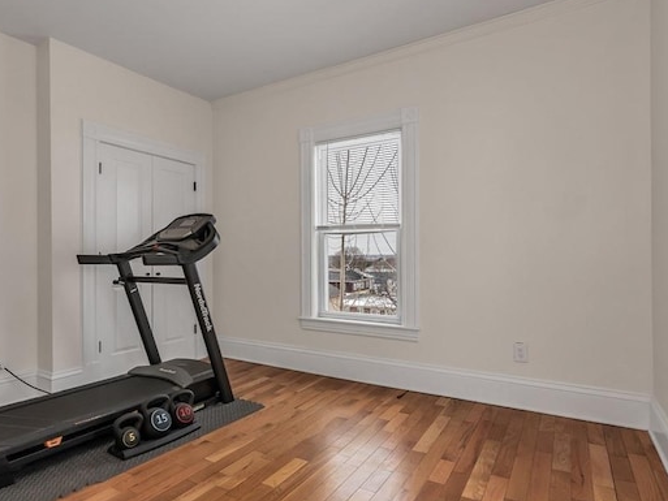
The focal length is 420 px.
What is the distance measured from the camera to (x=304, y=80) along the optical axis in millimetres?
3777

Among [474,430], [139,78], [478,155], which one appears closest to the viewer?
[474,430]

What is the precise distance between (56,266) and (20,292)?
32 cm

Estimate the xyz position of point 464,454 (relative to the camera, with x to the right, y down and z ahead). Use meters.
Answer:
(0.67, 1.05, 2.15)

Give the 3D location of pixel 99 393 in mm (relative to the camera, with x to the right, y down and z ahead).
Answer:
(-1438, 877, 2467)

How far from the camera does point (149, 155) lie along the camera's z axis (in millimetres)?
3728

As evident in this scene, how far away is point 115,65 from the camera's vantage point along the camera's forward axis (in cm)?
345

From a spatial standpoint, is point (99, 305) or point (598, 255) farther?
point (99, 305)

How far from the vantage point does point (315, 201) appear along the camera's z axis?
3765 millimetres

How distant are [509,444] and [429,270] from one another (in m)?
1.29

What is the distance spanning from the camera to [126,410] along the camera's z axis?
7.36 feet

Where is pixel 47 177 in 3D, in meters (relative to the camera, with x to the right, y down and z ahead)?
(-2.13, -0.54, 3.02)

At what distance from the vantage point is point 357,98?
11.6 feet

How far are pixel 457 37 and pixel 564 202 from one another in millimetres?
1406

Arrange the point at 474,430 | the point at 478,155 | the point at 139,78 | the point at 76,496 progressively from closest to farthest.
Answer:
1. the point at 76,496
2. the point at 474,430
3. the point at 478,155
4. the point at 139,78

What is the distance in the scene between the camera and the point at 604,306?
2.63m

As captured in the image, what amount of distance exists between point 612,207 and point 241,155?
3114 mm

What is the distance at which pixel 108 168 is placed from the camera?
3393mm

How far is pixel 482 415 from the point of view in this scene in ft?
8.89

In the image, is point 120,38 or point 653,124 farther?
point 120,38

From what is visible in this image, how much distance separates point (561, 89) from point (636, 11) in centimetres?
53

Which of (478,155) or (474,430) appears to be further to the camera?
(478,155)

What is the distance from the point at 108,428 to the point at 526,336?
2.62 meters
